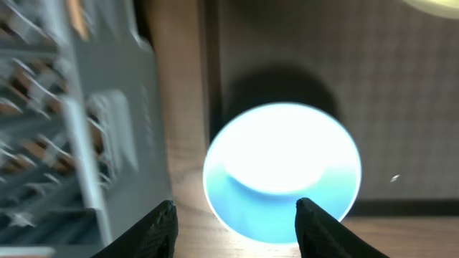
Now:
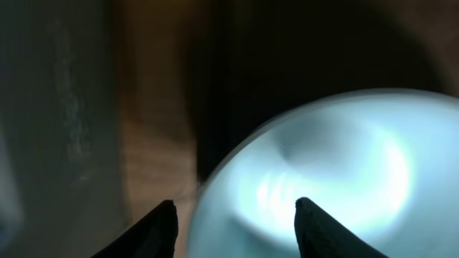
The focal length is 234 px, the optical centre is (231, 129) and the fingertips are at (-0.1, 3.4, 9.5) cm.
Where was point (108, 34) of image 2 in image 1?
[158, 84]
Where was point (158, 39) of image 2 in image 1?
[183, 84]
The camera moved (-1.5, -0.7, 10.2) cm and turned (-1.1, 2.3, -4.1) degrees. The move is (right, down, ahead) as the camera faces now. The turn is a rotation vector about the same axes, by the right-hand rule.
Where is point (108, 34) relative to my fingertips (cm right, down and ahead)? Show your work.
Same point in image 1: (158, 84)
Lens distortion: small
Corrected for the turn = (158, 84) rotated by (1.1, -2.3, 4.1) degrees = (151, 73)
Parallax in x = 151 − 108 = 43 px
Pixels from centre = 151 − 231 = -80 px
Depth = (focal length × move right − pixels from centre × move ahead) ÷ parallax = (234 × (-1.5) − (-80) × 10.2) ÷ 43 = (-351 − (-816)) ÷ 43 = 465 ÷ 43 = 10.8 cm
Right of the camera = (x − centre x) × depth ÷ focal length = (108 − 231) × 10.8 ÷ 234 = -5.7 cm
Down from the camera = (y − centre y) × depth ÷ focal length = (34 − 129) × 10.8 ÷ 234 = -4.4 cm
Offset = (right, down, depth) − fingertips = (-5.7, -4.4, 10.8) − (-0.1, 3.4, 9.5) = (-5.6, -7.8, 1.3) cm
Between the fingers? no
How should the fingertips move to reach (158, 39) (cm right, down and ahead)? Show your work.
Same point in image 1: (183, 84)
Lens distortion: small
Corrected for the turn = (183, 84) rotated by (1.1, -2.3, 4.1) degrees = (176, 75)
Parallax in y = 75 − 39 = 36 px
Pixels from centre = 75 − 129 = -54 px
Depth = (focal length × move down − pixels from centre × move ahead) ÷ parallax = (234 × (-0.7) − (-54) × 10.2) ÷ 36 = (-163.8 − (-550.8)) ÷ 36 = 387 ÷ 36 = 10.8 cm
Right of the camera = (x − centre x) × depth ÷ focal length = (158 − 231) × 10.8 ÷ 234 = -3.4 cm
Down from the camera = (y − centre y) × depth ÷ focal length = (39 − 129) × 10.8 ÷ 234 = -4.2 cm
Offset = (right, down, depth) − fingertips = (-3.4, -4.2, 10.8) − (-0.1, 3.4, 9.5) = (-3.3, -7.6, 1.3) cm
Between the fingers? no
